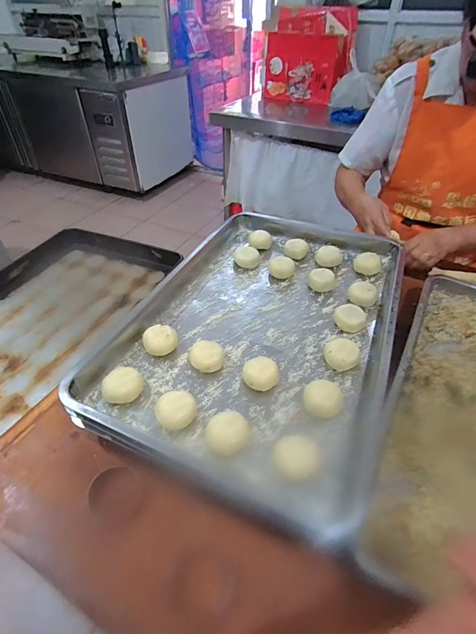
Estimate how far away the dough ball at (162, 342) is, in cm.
52.9
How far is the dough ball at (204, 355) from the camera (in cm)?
51.3
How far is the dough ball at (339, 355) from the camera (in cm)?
51.6
